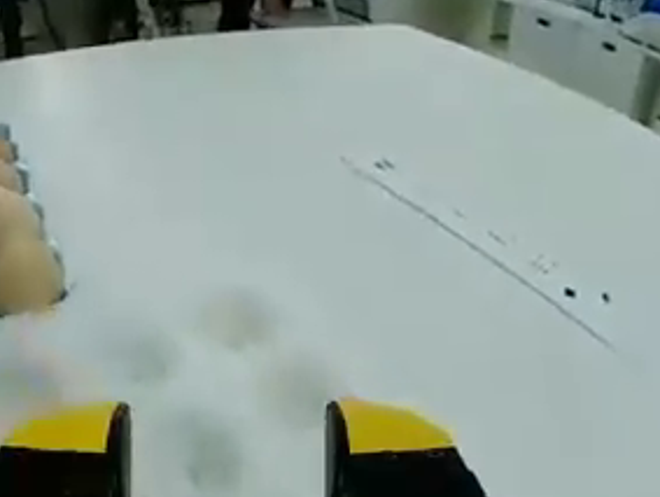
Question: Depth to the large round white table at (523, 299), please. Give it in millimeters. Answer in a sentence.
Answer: The large round white table at (523, 299) lies at roughly 316 mm from the camera.

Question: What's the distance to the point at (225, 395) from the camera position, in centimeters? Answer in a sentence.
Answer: The depth of the point at (225, 395) is 19.3 cm.

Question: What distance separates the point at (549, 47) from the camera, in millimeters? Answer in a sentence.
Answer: From the lens, the point at (549, 47) is about 2266 mm away.

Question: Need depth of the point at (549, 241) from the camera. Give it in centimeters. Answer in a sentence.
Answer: The depth of the point at (549, 241) is 38.2 cm.

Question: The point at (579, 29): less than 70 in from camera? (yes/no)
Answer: No.

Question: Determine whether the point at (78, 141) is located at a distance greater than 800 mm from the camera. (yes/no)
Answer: No.

